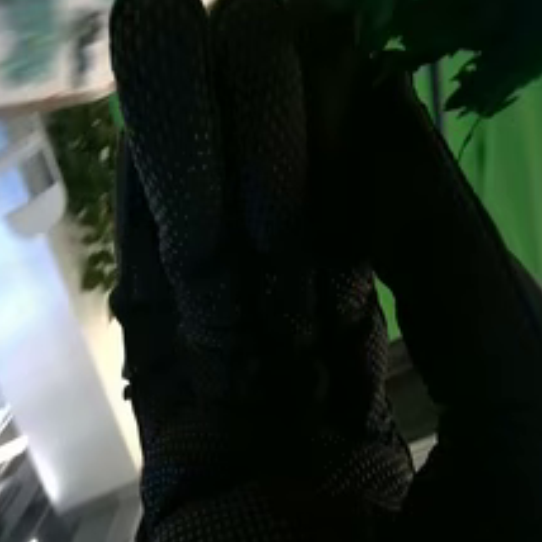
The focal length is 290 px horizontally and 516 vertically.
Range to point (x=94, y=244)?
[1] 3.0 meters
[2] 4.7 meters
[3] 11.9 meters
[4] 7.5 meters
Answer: [1]
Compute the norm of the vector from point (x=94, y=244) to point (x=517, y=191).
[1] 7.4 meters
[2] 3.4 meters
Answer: [2]
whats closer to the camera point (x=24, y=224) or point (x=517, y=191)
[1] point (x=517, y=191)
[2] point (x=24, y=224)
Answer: [1]
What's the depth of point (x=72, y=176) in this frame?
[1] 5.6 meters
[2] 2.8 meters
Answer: [2]
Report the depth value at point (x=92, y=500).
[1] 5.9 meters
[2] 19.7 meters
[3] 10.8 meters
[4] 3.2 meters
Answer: [4]
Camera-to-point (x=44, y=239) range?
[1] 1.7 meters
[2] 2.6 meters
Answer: [2]
